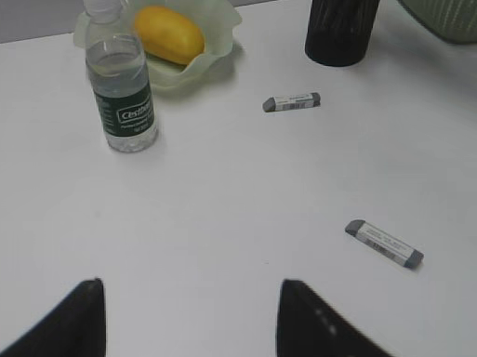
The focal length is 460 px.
approach-axis distance from the fingertips to the grey-and-white eraser seen at [364, 231] = 26.9 cm.
required lateral move for the grey-and-white eraser seen at [364, 231] = Right.
